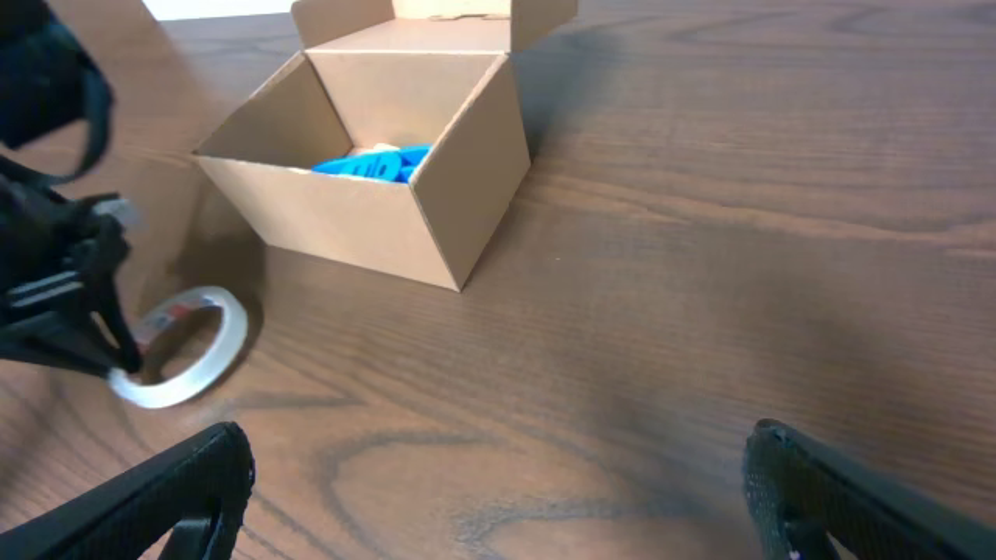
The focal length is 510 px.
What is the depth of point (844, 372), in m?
0.258
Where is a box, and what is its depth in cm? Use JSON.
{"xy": [399, 78], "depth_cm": 39.8}
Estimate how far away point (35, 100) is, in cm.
25.8
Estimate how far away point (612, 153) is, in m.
0.404
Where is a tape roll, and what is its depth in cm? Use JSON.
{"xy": [161, 395], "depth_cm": 33.0}
